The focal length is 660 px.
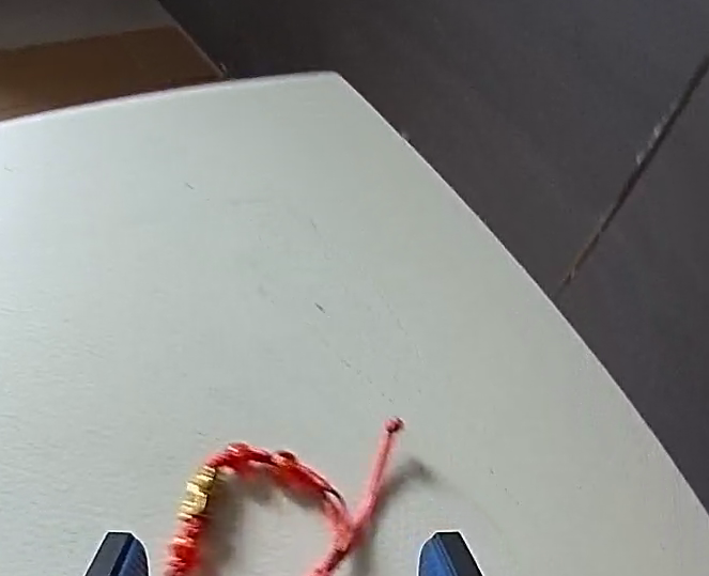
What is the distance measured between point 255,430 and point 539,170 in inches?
21.73

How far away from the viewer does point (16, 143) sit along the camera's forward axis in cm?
23.6

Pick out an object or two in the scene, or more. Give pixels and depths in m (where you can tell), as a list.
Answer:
- bracelet (264, 575)
- table (18, 297): 0.187 m

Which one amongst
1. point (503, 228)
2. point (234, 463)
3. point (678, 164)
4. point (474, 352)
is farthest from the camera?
point (503, 228)

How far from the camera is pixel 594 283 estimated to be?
0.631 metres

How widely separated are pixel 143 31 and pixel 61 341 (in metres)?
1.241

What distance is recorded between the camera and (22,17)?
119.5 cm

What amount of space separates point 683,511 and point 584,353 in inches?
2.71

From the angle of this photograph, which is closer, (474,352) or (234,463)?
(234,463)

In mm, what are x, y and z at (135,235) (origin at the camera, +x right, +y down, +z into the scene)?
(-75, -19, 218)

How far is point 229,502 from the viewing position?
6.38 inches

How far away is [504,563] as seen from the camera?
0.559 feet

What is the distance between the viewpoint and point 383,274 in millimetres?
236

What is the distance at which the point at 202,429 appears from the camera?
6.89 inches

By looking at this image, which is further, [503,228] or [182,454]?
[503,228]

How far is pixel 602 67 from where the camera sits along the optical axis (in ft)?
1.860

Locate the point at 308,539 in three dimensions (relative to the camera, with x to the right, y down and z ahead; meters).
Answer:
(-0.011, 0.065, 0.161)

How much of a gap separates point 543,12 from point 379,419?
551 mm
